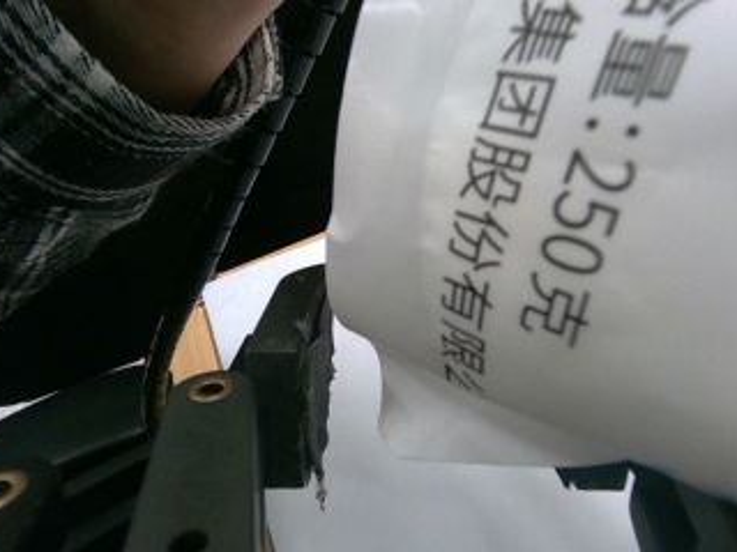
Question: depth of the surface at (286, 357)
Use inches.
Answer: roughly 3.0in

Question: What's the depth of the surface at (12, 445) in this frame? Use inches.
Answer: roughly 14.5in

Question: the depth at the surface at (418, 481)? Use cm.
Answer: roughly 21.3cm

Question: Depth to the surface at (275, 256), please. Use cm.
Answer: roughly 42.9cm

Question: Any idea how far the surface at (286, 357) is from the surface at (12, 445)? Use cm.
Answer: roughly 39.6cm

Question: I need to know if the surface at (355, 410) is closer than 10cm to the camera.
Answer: no

